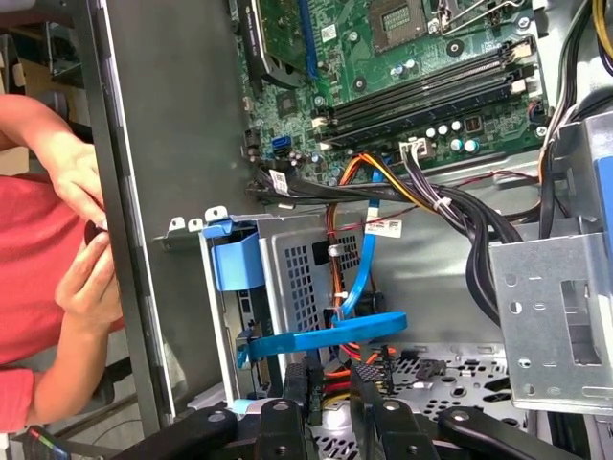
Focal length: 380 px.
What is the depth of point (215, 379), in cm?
28.6
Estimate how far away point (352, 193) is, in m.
0.258
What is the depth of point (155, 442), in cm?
9.4
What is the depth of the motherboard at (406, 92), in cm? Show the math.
Physical span ≈ 25.4 cm
Opposite edges: (243, 92), (543, 92)
Apparent span = 543 - 243 = 300 px
Distance = focal length × physical span / apparent span = 380 × 25.4 / 300 = 32.2 cm
